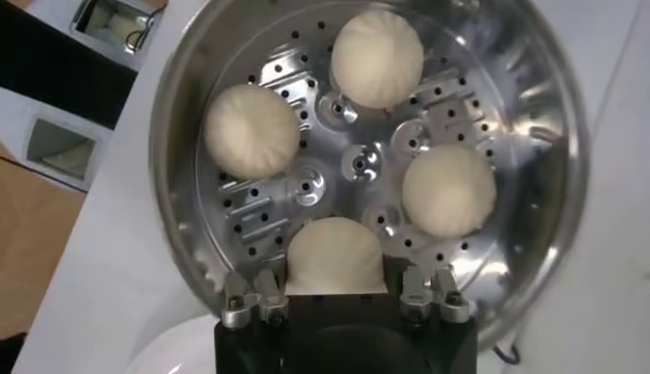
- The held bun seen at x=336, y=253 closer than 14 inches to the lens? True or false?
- true
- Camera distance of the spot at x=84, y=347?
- about 17 inches
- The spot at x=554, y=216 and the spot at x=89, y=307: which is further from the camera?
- the spot at x=89, y=307
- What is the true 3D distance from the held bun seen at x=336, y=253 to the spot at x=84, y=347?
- about 16 inches
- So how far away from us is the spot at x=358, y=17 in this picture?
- about 11 inches
